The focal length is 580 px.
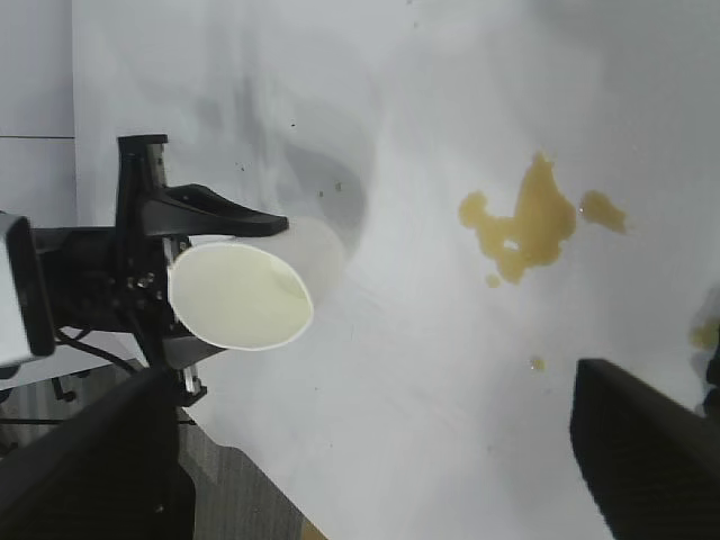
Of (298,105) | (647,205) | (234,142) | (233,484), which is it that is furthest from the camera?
(233,484)

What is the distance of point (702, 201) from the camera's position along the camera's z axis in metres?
0.237

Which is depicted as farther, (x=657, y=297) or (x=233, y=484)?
(x=233, y=484)

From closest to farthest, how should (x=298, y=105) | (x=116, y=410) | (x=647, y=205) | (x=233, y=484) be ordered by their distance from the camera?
(x=116, y=410)
(x=647, y=205)
(x=298, y=105)
(x=233, y=484)

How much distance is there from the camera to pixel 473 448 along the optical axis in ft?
1.109

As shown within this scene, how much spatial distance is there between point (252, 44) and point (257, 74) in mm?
24

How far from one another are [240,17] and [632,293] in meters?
0.358

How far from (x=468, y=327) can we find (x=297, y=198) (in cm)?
17.1

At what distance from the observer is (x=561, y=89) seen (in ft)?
0.896

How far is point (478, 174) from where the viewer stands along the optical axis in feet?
1.023

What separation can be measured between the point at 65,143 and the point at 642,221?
773 millimetres

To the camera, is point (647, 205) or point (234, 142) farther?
point (234, 142)

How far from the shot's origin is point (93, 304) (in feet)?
1.054

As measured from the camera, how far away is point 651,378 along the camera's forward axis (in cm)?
26.0

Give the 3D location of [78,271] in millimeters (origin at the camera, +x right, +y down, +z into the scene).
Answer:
(-157, 8, 319)

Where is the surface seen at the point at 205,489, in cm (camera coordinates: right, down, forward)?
(-65.6, 96.5, 241.0)

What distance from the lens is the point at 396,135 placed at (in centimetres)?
35.2

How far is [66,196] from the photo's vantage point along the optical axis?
2.697 feet

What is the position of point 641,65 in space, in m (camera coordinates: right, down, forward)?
(0.118, -0.081, 0.247)

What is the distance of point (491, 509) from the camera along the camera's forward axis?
0.334 metres

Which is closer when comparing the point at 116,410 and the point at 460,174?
the point at 116,410

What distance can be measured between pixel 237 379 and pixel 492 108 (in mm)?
350

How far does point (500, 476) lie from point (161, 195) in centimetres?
23.9
